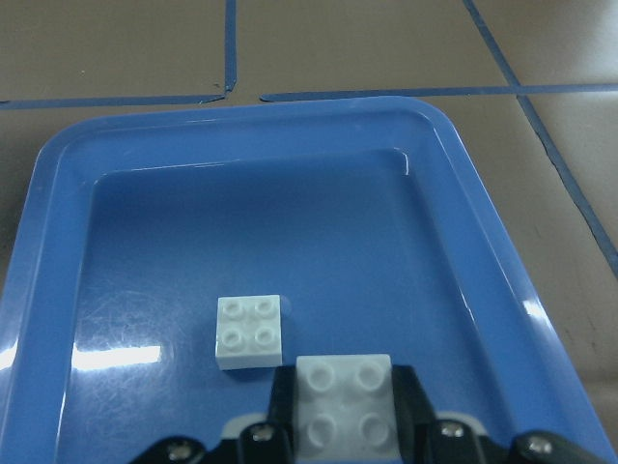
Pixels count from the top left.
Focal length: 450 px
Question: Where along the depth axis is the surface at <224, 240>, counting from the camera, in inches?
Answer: about 10.9 inches

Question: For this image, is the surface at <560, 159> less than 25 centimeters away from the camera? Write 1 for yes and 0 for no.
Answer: 0

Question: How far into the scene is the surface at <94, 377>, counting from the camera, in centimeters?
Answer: about 22.5 centimeters

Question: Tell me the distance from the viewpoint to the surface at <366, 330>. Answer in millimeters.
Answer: about 245 millimeters

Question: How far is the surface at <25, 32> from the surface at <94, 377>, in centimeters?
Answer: about 34.0 centimeters

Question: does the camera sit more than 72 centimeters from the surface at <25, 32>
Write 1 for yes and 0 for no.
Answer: 0

